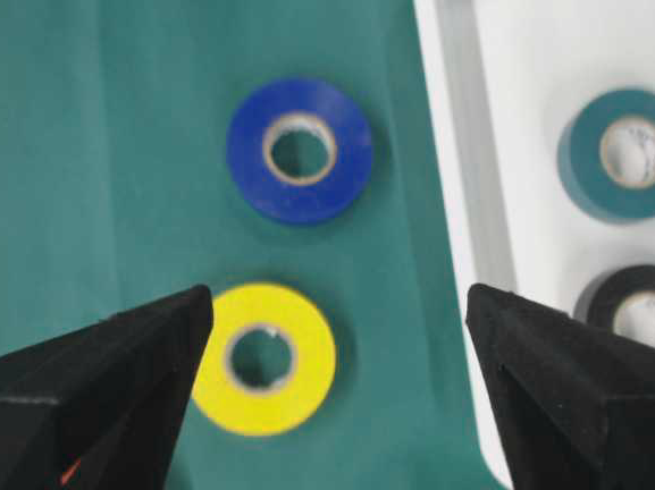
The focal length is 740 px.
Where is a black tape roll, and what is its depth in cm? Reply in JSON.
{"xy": [652, 288], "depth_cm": 37.0}
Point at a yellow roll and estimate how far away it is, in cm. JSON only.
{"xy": [268, 306], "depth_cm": 36.1}
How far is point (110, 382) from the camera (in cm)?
10.8
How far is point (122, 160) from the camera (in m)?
0.38
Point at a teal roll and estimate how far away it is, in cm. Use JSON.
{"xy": [629, 150], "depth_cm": 38.3}
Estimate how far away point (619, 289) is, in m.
0.37
